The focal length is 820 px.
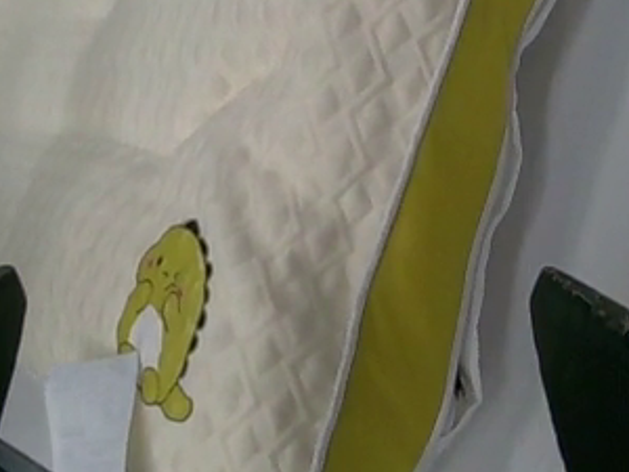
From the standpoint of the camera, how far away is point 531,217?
0.29 m

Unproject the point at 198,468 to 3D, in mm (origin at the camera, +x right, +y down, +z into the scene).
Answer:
(-33, 65, 237)

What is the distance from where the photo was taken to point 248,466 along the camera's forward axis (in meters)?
0.23

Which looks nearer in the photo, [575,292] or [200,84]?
[575,292]

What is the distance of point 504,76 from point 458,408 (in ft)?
0.34

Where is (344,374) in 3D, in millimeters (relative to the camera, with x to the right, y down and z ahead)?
(8, 37, 225)

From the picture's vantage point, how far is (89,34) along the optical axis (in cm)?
37.0

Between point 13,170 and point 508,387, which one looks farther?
point 13,170

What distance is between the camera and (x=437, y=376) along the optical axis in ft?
0.80

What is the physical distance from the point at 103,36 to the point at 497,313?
207mm

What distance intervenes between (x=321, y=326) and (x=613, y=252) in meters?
0.10

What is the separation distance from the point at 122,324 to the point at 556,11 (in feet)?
0.63

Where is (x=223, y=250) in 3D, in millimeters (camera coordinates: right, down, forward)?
(-27, 4, 239)

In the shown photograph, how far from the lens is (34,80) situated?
0.39m

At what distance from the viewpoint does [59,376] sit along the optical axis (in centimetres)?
29.1

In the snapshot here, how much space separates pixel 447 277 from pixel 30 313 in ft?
0.58

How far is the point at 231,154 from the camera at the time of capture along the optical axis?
251mm

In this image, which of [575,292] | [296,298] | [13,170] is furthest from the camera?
[13,170]

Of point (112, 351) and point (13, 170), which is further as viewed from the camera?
point (13, 170)

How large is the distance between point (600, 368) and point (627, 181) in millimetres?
169

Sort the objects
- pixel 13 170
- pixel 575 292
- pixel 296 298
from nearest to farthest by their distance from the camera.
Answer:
pixel 575 292 → pixel 296 298 → pixel 13 170

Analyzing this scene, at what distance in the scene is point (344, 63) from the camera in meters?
0.23

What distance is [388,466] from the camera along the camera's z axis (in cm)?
24.3
